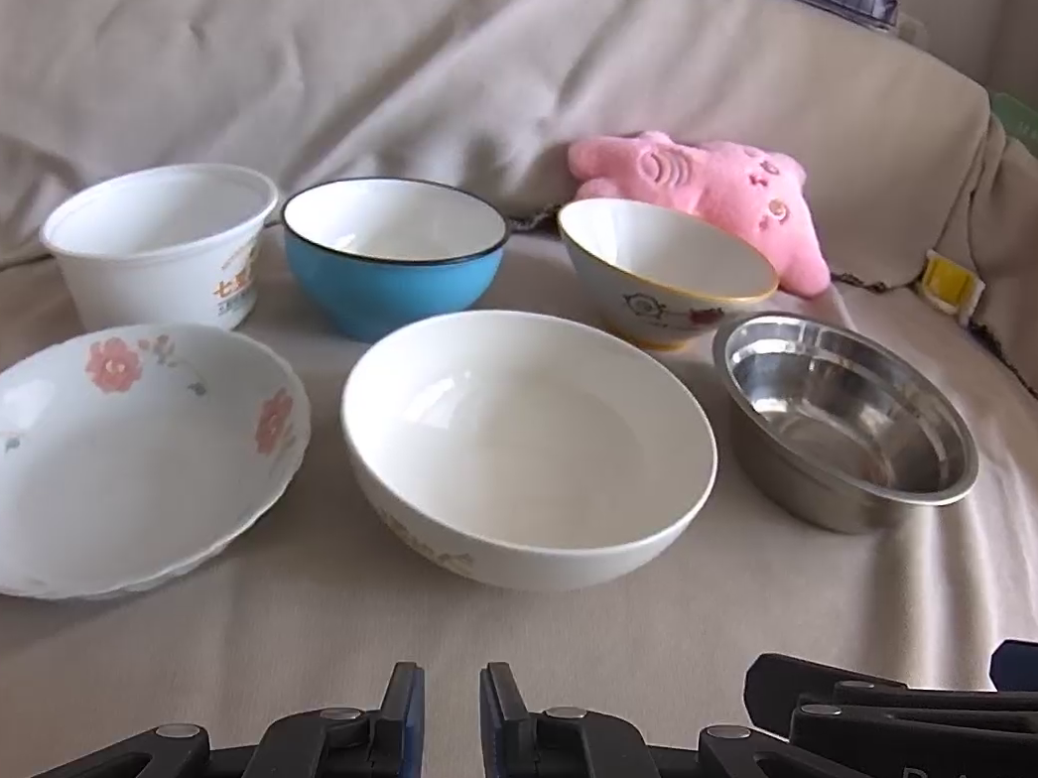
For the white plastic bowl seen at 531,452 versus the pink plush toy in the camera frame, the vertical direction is down.
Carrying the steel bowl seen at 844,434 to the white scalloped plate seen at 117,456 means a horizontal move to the left in the frame.
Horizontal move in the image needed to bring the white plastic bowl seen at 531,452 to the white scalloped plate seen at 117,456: left.
